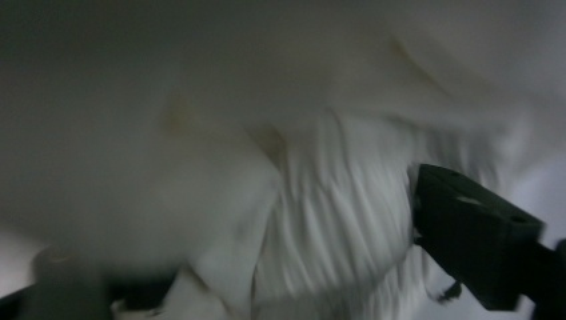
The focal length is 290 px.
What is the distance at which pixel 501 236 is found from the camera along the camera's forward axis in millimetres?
63

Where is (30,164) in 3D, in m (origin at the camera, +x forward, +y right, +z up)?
(0.113, -0.099, -0.002)

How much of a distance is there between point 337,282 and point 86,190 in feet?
0.325

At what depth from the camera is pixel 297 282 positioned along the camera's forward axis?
93 millimetres

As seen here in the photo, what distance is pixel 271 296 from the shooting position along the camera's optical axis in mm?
92

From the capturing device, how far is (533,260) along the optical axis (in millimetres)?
61

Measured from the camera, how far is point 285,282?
0.093 meters

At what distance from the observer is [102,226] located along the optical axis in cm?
10.3

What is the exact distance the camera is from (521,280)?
6.2 centimetres

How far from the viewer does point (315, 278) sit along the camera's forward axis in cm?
9.3

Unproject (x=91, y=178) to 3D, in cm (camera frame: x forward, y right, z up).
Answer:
(11.5, -7.6, -0.7)

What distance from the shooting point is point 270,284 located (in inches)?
3.65

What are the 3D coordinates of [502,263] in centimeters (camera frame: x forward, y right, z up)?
(6.2, 4.7, -2.2)
